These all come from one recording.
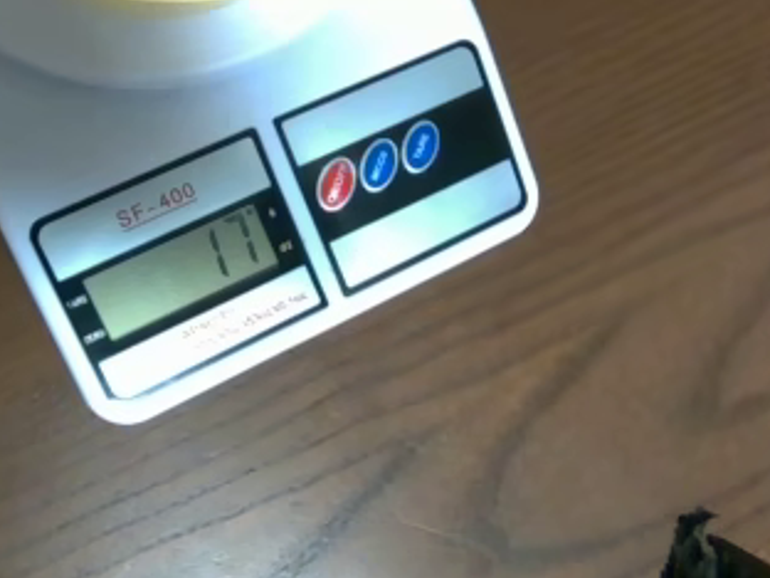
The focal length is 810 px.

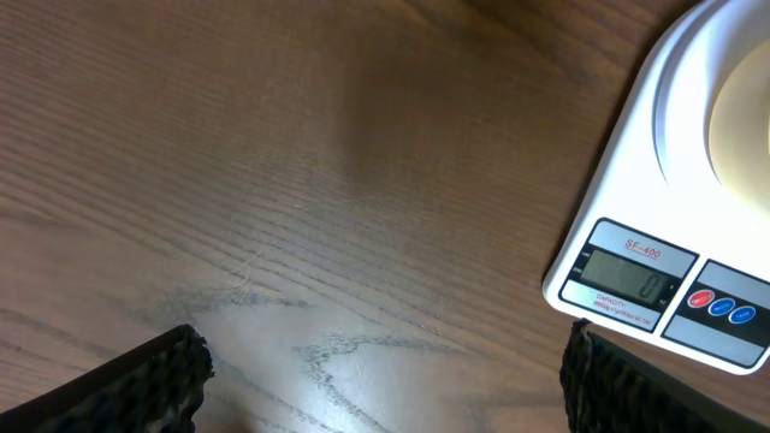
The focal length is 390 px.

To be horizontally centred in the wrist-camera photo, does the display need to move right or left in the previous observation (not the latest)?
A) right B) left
A
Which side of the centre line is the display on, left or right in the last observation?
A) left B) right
B
